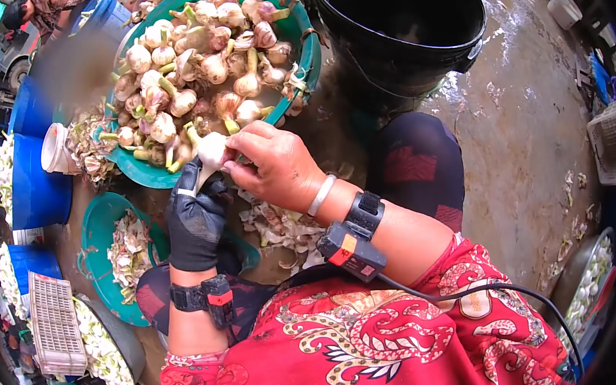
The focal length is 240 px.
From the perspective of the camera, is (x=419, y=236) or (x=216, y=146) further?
(x=216, y=146)

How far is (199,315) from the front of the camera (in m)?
0.257

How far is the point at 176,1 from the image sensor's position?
395 millimetres

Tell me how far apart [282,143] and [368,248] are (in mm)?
134

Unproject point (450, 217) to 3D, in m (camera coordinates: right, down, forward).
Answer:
(0.187, 0.034, 0.268)

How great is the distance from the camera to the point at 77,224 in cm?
92.0

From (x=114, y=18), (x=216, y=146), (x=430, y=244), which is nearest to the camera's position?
(x=430, y=244)

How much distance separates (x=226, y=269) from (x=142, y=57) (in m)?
0.535

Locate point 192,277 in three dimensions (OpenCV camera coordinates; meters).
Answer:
(-0.145, 0.112, 0.263)

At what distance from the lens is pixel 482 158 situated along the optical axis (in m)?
0.634

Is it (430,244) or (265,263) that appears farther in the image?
(265,263)

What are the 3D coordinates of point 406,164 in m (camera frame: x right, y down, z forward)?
(0.120, -0.032, 0.269)

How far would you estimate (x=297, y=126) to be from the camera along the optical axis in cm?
74.0

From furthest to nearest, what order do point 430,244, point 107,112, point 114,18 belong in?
point 114,18 > point 107,112 > point 430,244

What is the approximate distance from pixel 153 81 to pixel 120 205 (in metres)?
0.666

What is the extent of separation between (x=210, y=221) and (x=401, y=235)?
232mm

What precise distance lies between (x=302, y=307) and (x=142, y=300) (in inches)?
12.15

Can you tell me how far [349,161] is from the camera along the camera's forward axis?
69.8cm

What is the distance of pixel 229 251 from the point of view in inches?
22.82

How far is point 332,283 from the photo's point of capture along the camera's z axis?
1.005 feet

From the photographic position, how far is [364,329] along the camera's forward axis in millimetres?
181

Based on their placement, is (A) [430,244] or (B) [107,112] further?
(B) [107,112]

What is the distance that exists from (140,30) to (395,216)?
0.732 meters
